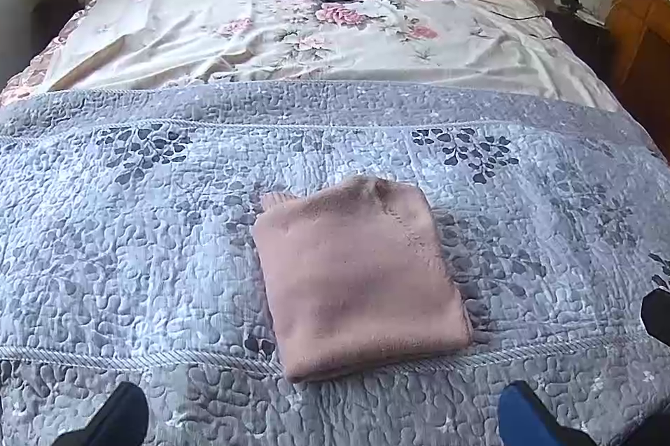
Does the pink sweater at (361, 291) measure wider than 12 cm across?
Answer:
yes
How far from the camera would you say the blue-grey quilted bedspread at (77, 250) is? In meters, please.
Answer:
It's 0.539 m away.
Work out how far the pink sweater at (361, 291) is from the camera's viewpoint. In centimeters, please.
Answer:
Roughly 48.2 cm from the viewpoint.
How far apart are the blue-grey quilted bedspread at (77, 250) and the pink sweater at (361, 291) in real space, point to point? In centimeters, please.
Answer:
Around 39.8 cm.
